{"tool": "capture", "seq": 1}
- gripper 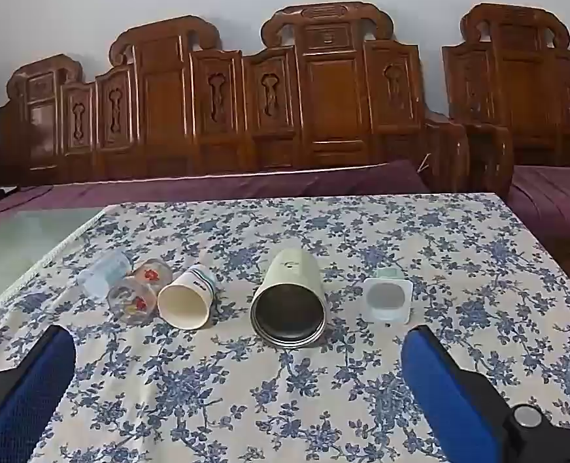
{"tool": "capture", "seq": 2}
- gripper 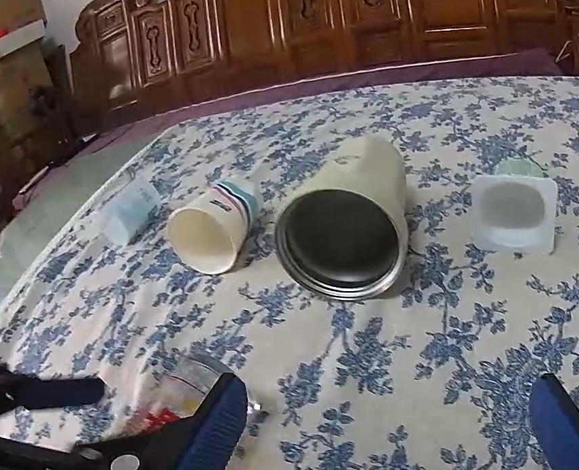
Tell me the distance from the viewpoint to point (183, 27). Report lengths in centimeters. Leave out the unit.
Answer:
152.3
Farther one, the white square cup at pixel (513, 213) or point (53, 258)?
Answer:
point (53, 258)
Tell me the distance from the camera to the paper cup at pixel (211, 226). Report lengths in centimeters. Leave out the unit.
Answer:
37.1
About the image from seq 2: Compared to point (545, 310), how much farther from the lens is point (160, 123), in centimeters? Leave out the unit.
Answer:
129.5
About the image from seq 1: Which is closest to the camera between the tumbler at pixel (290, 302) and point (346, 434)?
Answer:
point (346, 434)
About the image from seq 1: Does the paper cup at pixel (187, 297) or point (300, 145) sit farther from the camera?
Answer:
point (300, 145)
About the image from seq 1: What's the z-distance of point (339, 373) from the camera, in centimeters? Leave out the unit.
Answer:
43.8
